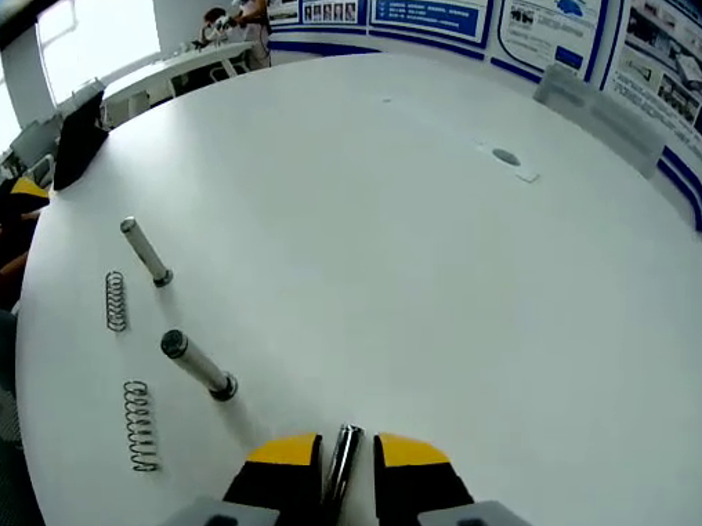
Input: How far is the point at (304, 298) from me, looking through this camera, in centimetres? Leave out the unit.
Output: 18
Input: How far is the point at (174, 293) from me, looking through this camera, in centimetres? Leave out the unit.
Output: 18
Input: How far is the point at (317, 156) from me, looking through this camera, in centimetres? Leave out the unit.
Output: 29
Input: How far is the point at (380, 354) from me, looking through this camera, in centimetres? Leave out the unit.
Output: 16
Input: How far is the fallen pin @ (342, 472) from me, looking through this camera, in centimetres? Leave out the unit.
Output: 11
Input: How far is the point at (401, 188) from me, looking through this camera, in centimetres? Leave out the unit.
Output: 26
